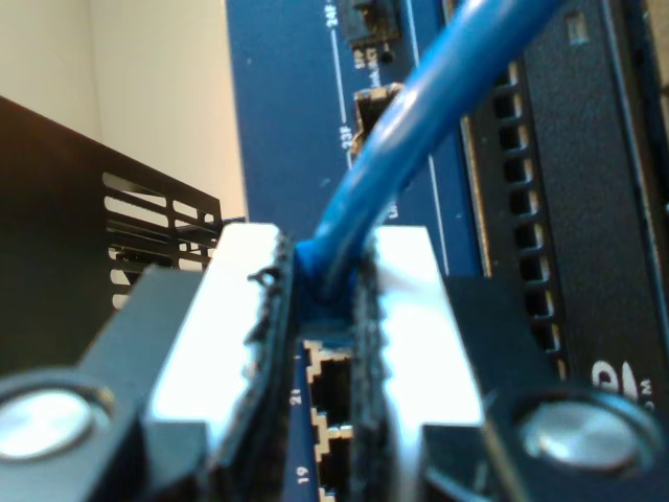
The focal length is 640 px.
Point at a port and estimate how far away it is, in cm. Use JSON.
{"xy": [370, 20], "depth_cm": 12.2}
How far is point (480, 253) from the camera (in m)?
0.115
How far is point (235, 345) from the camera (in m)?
0.074
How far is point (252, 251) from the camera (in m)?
0.095
